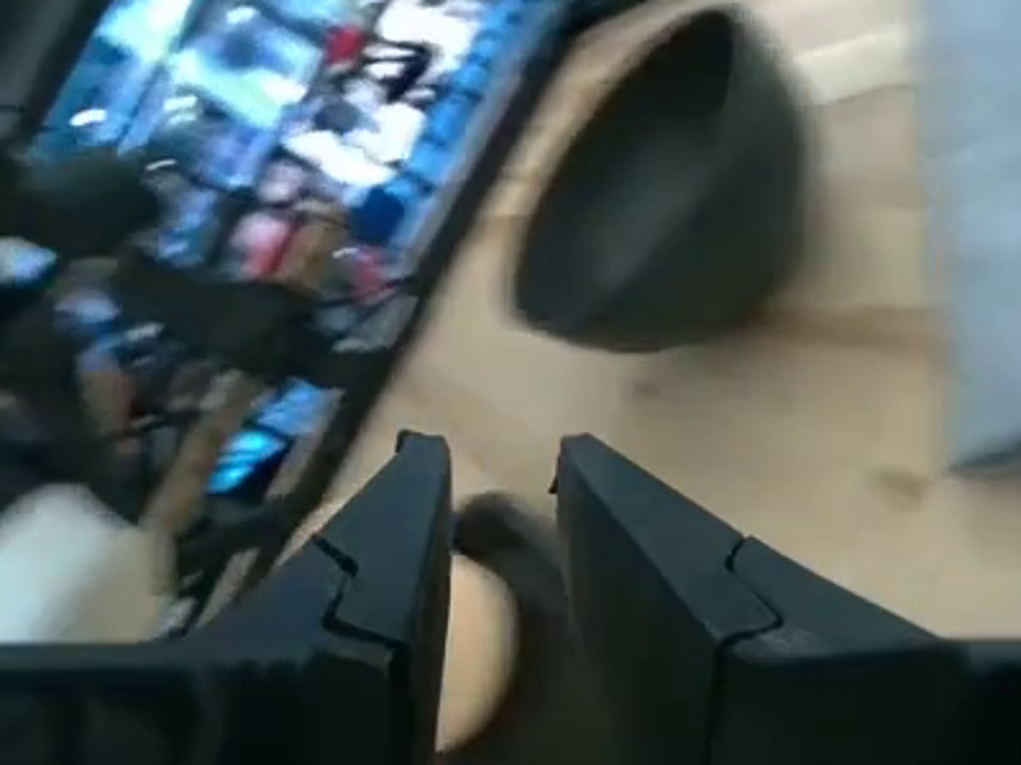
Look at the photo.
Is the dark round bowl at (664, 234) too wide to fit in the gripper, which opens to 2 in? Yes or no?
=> Yes.
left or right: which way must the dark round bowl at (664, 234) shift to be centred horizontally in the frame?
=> left
